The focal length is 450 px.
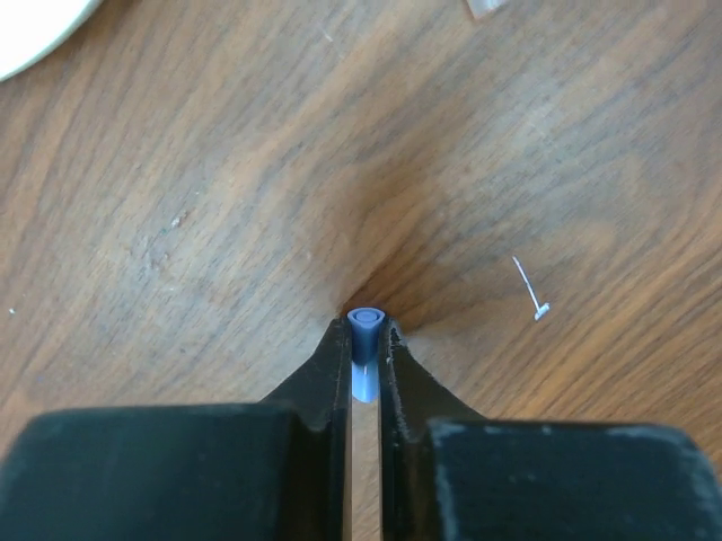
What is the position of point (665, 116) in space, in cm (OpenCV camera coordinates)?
(8.1, -4.4, 12.0)

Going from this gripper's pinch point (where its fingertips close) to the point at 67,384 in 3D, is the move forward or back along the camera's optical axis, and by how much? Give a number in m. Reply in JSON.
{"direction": "forward", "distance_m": 0.021}

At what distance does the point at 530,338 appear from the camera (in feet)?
0.495

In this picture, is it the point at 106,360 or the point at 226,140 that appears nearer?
the point at 226,140

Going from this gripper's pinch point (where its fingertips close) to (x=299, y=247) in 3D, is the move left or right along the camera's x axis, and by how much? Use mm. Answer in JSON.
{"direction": "left", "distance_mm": 21}

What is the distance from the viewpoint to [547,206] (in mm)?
132

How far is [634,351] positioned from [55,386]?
216 mm

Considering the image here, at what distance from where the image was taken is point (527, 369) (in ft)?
0.512

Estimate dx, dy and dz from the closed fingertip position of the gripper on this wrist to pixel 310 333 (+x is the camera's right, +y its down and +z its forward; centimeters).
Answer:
(-1.9, 0.1, 0.5)

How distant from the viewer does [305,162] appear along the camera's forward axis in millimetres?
131

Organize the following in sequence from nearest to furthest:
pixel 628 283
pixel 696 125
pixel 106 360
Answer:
pixel 696 125, pixel 628 283, pixel 106 360

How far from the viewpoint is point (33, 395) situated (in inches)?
6.85

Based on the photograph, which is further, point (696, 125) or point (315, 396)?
point (696, 125)

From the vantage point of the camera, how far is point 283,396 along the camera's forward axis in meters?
0.085

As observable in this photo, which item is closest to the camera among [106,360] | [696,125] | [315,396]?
[315,396]

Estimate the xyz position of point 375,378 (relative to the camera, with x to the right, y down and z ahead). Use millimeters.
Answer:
(2, 33, 144)

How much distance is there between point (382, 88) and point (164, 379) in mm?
130

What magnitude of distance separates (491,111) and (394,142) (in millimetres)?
28

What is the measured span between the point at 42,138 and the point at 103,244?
3.5cm

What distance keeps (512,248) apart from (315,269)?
0.063 meters

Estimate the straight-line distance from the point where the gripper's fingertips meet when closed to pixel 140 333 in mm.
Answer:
82

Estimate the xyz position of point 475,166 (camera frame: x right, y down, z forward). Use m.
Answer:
(0.031, -0.032, 0.129)

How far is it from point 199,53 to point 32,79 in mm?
50

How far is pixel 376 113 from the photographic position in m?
0.124

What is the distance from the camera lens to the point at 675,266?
138 mm

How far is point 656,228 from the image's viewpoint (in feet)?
0.437
